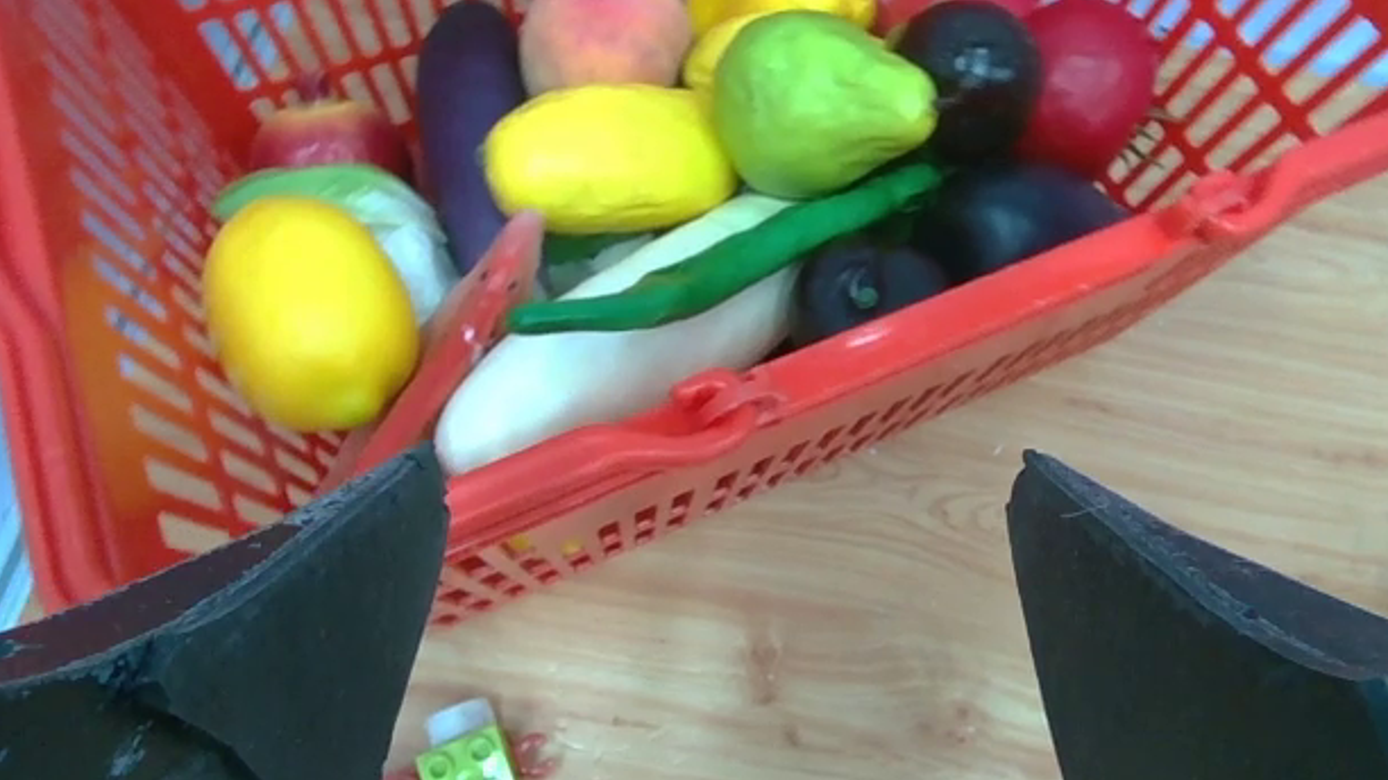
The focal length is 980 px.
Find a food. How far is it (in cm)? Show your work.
Location: (665, 171)
Endpoints: (484, 164), (724, 153)
Apparent span = sqrt((724 - 484)^2 + (164 - 153)^2) = 240 px
Physical span ≈ 9.4 cm
Distance = focal length * physical span / apparent span = 980 * 9.4 / 240 = 38.4 cm
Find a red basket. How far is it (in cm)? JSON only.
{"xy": [1028, 286], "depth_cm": 25.4}
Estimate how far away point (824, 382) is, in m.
0.238
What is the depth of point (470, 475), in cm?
21.3
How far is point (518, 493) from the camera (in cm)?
21.3
